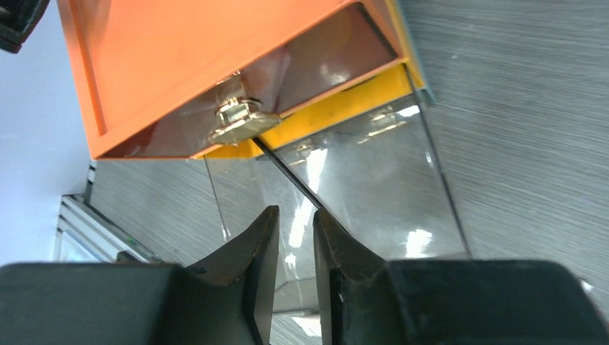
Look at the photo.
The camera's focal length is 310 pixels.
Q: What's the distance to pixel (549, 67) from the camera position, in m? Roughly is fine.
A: 0.24 m
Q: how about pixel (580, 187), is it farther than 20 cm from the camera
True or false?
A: True
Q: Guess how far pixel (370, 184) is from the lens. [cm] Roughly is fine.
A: 32 cm
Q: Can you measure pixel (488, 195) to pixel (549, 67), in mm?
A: 112 mm
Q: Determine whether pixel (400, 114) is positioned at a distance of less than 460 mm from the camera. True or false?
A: True
